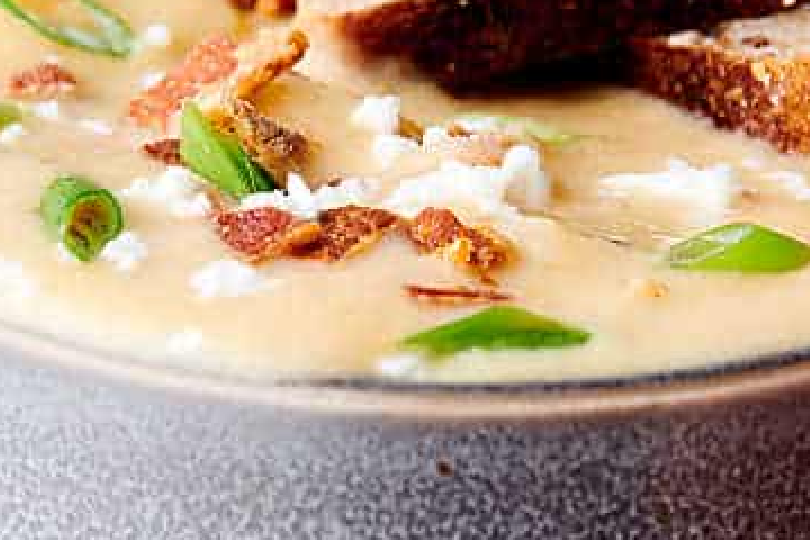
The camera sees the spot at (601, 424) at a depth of 0.340 meters.
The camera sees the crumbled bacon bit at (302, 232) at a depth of 0.370 meters.
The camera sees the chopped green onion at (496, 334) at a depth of 0.356 meters.
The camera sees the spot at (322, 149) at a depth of 0.401 meters.
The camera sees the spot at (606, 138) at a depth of 0.416 meters.
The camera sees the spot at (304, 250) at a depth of 0.369 meters.
